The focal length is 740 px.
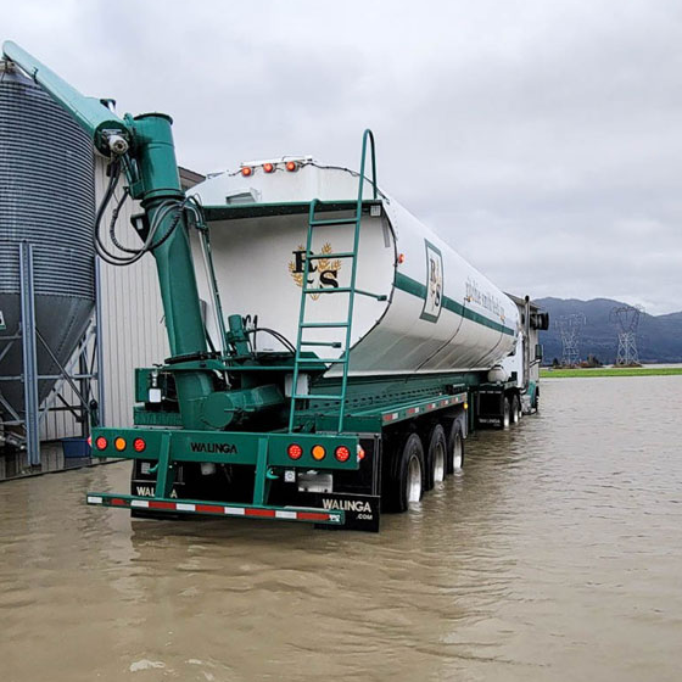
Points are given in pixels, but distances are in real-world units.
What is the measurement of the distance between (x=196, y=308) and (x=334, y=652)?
148 inches

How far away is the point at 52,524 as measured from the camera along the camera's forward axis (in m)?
7.75

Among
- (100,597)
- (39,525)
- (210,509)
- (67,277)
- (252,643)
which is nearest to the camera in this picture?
(252,643)

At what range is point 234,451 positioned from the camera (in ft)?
21.7

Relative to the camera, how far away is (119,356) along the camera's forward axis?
1493cm

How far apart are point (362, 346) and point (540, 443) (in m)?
8.98

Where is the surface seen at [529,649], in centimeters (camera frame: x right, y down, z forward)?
(112, 183, 435)

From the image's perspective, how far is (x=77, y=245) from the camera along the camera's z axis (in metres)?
11.5

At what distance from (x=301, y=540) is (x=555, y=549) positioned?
2.34 m

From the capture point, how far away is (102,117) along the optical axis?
6887 mm

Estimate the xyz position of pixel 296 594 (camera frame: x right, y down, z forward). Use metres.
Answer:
(-0.32, 1.86, 5.37)

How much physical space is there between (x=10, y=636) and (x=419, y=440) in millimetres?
5186

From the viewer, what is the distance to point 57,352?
11677mm

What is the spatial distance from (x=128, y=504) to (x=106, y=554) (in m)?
0.47

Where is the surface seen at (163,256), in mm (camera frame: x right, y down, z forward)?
(-1656, -791, 6915)

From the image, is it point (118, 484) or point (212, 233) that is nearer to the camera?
point (212, 233)

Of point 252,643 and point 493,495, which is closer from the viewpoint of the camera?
point 252,643

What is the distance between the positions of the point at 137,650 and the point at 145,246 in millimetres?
3734

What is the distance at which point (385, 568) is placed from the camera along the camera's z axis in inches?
239

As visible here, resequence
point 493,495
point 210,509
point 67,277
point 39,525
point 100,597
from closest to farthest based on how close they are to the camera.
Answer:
point 100,597 < point 210,509 < point 39,525 < point 493,495 < point 67,277

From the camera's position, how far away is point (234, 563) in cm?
620

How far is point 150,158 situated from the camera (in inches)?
272

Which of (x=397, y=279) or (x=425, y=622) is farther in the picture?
(x=397, y=279)
